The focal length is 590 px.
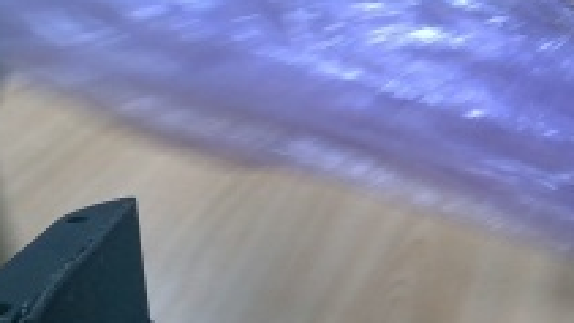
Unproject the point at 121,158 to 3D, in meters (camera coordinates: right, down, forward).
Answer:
(-0.114, -0.001, 0.419)

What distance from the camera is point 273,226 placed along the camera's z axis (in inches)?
14.59

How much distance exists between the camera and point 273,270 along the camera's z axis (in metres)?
0.34

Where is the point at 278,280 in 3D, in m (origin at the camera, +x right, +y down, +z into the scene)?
(-0.004, 0.069, 0.336)

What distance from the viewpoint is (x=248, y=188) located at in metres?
0.40

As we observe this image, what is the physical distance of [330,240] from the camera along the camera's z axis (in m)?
0.36

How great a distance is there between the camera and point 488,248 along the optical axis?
1.182 ft

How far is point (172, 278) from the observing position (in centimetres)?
33.6

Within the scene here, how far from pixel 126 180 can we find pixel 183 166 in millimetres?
39

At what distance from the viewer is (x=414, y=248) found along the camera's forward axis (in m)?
0.36

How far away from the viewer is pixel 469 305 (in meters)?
0.33

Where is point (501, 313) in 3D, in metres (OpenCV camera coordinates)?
(0.122, 0.086, 0.320)

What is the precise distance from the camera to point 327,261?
348 mm
